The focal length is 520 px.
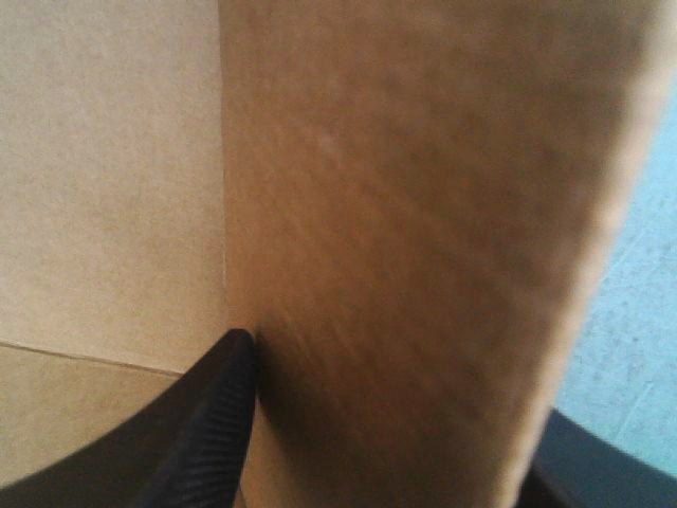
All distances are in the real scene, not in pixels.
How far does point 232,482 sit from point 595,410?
0.159 m

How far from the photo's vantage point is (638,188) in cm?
19.6

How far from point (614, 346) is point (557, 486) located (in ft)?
0.527

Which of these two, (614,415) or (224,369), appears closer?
(224,369)

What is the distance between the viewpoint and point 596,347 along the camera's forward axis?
202mm

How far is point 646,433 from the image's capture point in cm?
20.4

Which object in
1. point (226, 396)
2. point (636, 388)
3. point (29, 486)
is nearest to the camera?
point (29, 486)

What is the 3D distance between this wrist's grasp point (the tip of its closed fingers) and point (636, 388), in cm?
14.2

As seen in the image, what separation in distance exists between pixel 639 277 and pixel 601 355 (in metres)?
0.033

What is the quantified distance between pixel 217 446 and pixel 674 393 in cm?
18.8

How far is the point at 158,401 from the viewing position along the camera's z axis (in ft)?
0.285

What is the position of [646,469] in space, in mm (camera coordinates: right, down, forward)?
(40, 31, 68)

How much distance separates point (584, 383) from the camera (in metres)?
0.204

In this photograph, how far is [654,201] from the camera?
19.6 centimetres

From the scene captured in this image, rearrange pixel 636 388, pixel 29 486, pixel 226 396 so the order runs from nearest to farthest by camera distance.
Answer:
1. pixel 29 486
2. pixel 226 396
3. pixel 636 388

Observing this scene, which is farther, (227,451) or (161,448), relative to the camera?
(227,451)

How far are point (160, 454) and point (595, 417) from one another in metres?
0.187

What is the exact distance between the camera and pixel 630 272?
0.199 meters

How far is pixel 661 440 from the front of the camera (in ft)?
0.668

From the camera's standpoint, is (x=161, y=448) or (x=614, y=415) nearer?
(x=161, y=448)

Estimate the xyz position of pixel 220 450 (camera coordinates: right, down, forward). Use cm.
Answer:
(-2.1, 3.9, 9.3)

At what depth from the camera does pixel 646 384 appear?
202 mm

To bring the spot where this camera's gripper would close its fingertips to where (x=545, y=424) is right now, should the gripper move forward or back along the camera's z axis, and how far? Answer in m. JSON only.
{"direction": "back", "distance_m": 0.042}

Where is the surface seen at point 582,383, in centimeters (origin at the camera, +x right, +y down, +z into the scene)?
(9.5, 6.0, 20.4)

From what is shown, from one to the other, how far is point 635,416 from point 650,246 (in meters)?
0.066

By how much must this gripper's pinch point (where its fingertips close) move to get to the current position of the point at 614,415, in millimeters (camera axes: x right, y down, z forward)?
(106, 40, 82)

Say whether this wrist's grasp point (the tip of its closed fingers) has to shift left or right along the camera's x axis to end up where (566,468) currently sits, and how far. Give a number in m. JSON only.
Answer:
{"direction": "right", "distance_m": 0.028}
